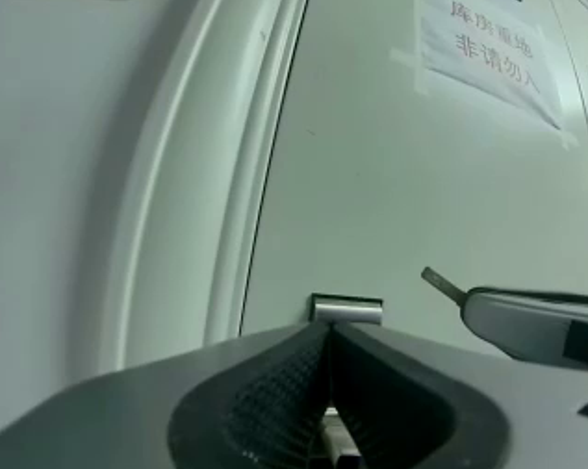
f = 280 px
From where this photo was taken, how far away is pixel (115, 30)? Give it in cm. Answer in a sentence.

I'd estimate 22.7 centimeters.

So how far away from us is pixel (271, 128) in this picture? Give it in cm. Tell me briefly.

About 25.3 centimeters from the camera.

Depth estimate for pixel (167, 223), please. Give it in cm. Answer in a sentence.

The camera is 21.6 centimeters from pixel (167, 223).

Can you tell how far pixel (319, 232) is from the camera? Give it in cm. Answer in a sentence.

It's about 25.7 centimeters away.

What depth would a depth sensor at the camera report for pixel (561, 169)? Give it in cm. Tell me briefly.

Depth: 31.7 centimeters.

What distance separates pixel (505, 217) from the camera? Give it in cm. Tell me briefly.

Close to 29.2 centimeters.

